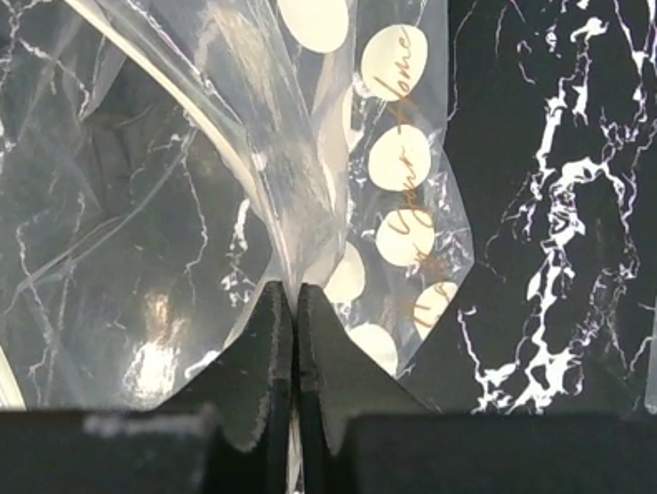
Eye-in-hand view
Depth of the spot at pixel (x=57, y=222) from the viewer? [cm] 29.4 cm, roughly.
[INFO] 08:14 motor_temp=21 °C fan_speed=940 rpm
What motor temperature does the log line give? 21 °C
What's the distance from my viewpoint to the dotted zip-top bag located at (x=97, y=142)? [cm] Roughly 29.3 cm.
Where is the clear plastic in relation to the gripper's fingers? Part of the clear plastic is pinched between the tips of the gripper's two fingers.
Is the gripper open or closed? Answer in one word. Closed
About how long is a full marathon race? A full marathon is about 42.2 kilometres, or 26.2 miles, long.
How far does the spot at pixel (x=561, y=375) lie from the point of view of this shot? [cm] 38.9 cm.
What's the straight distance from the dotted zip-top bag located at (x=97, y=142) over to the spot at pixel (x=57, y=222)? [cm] Around 4.1 cm, point to point.
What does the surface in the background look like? It is a dark, shiny surface with a white-veined marble pattern.
